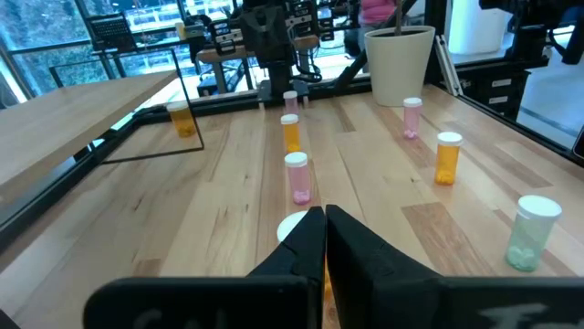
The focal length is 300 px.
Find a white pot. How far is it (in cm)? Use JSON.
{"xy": [398, 54], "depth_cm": 55.9}
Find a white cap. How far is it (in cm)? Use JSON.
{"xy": [285, 224], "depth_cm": 23.8}
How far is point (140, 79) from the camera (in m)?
0.44
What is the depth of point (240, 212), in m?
0.37
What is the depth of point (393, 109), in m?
0.60
